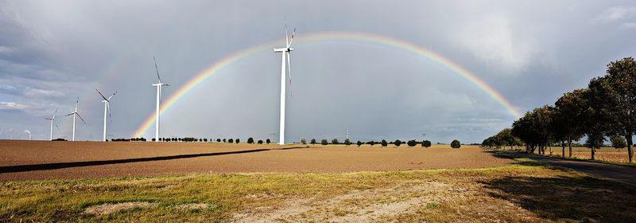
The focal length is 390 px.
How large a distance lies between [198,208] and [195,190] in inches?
207

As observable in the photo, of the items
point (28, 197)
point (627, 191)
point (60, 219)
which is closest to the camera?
point (60, 219)

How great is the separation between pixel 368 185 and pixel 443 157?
53735 mm

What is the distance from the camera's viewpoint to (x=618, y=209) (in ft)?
51.2

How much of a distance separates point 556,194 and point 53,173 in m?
36.3

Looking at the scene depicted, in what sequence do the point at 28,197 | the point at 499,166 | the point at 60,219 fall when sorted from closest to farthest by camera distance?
1. the point at 60,219
2. the point at 28,197
3. the point at 499,166

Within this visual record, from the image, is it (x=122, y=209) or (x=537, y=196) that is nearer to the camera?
(x=122, y=209)

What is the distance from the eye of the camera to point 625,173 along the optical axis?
35.2m

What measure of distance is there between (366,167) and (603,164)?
3334 cm

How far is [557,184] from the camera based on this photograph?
81.6ft

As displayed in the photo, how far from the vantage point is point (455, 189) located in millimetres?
21844

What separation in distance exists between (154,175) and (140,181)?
586 centimetres

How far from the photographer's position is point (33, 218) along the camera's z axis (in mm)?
13141

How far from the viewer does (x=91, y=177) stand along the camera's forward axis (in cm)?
2861

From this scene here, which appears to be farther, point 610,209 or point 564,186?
point 564,186

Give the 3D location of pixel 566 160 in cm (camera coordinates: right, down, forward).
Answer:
(4180, 823, 6494)

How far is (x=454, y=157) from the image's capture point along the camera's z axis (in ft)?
241

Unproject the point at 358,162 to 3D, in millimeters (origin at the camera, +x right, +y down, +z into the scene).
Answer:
(5601, 7153, 53844)

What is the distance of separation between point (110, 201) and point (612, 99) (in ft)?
200

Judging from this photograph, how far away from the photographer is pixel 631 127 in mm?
52281

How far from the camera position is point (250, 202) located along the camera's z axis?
57.3 ft

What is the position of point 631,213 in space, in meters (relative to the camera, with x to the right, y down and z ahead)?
(11.81, 3.85, 14.53)
